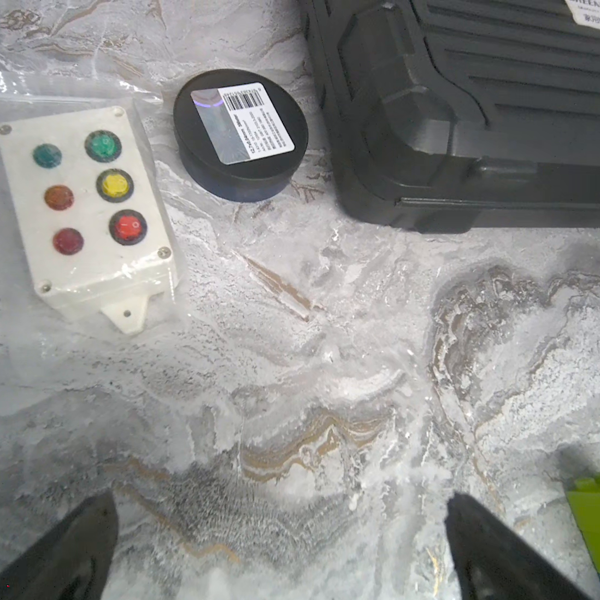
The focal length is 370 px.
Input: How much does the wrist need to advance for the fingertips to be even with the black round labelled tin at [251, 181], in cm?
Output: 16 cm
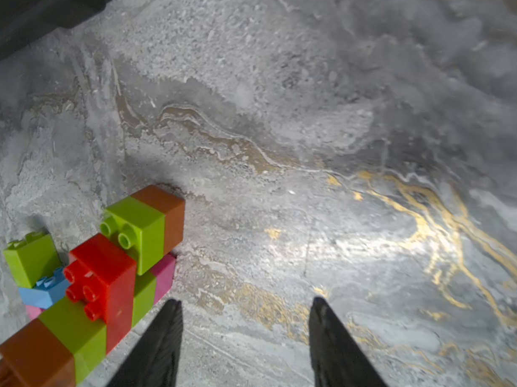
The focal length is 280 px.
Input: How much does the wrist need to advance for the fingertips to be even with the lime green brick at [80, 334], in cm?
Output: 3 cm
